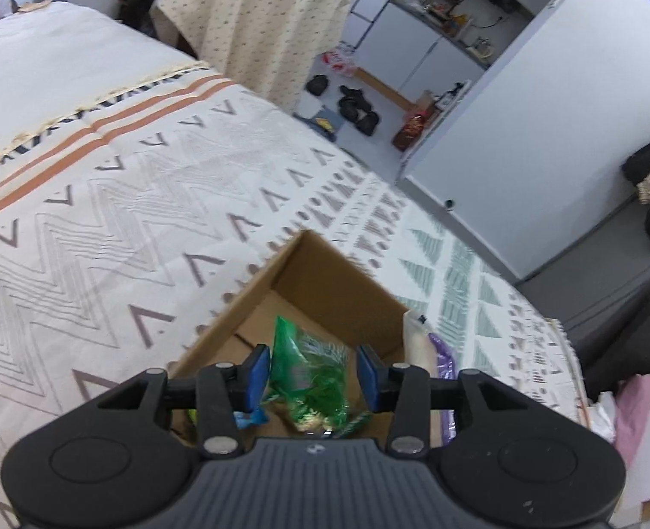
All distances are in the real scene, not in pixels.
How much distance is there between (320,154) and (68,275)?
1.458ft

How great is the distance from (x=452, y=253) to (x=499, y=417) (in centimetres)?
54.7

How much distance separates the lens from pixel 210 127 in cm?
45.0

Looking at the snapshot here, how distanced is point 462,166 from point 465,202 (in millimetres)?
196

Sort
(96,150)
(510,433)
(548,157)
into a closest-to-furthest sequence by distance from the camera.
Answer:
1. (510,433)
2. (96,150)
3. (548,157)

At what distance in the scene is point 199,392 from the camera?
0.078 meters

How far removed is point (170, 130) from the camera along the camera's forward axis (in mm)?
406

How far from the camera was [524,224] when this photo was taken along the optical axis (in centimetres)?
141.2

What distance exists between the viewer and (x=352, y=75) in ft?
7.145

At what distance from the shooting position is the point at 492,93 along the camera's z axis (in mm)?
1106

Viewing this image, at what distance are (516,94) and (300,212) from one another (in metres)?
1.252

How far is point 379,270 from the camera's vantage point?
17.70 inches

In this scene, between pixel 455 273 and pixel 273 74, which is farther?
pixel 273 74

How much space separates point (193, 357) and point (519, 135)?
1.520 m

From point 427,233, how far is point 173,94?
20.52 inches

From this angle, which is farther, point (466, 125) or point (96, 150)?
point (466, 125)

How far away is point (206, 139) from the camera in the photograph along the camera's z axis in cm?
43.0

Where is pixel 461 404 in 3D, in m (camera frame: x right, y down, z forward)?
(0.041, 0.041, 0.083)

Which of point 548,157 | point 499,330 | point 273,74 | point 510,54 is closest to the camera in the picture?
point 499,330

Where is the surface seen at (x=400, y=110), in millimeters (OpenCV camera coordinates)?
(600, -1222, 2276)

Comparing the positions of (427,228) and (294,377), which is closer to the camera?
(294,377)

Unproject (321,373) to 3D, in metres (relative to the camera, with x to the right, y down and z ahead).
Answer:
(-0.001, 0.047, 0.134)

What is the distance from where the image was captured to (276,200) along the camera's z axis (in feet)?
1.420
